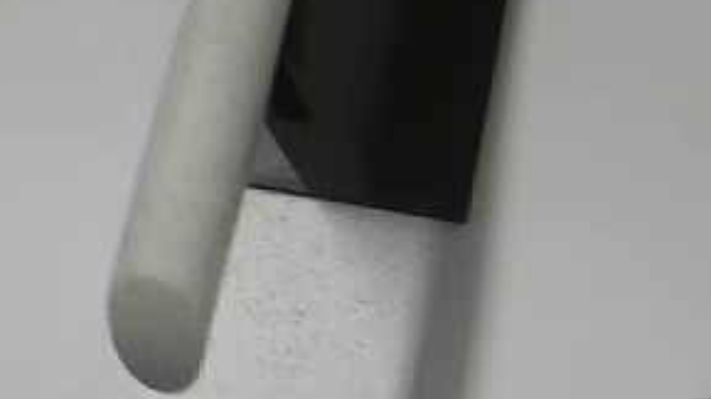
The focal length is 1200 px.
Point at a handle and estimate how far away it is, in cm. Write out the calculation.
Location: (193, 183)
Opposite edges: (174, 49), (272, 74)
Size in the image = √((272 - 174)² + (74 - 49)²) = 101 px
True size ≈ 1.9 cm
Distance from the camera = focal length × true size / size in the image = 1200 × 1.9 / 101 = 22.6 cm
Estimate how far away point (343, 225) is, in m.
0.365
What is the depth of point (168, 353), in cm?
21.9
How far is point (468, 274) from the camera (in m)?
0.358
